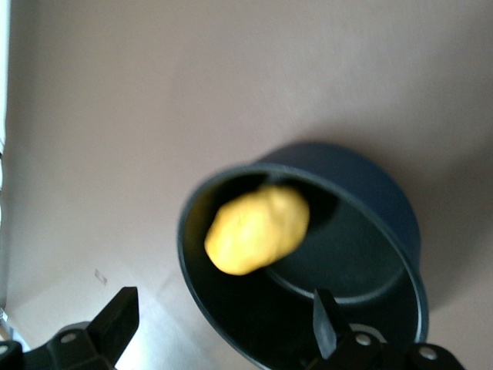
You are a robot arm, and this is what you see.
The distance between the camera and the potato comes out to 21.0 centimeters.
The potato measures 5.6 centimeters across.
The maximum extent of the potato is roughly 8.6 centimeters.
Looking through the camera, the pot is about 23.3 centimeters away.
